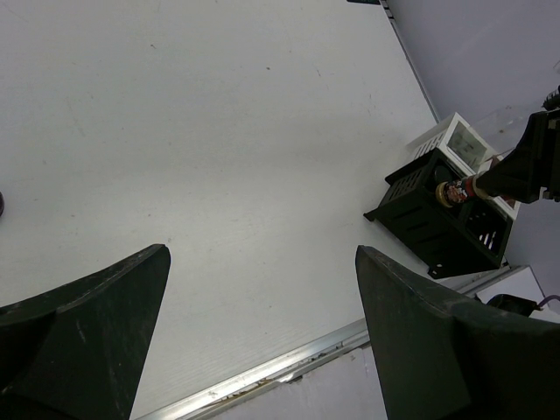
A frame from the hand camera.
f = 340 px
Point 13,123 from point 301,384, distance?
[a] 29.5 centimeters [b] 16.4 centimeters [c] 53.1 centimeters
c

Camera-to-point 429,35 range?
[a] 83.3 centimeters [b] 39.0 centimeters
a

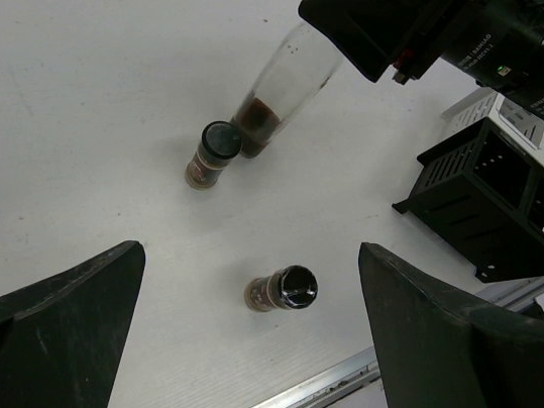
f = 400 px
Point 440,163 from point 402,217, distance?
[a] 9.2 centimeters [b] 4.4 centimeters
a

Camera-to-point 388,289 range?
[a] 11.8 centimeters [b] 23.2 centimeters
a

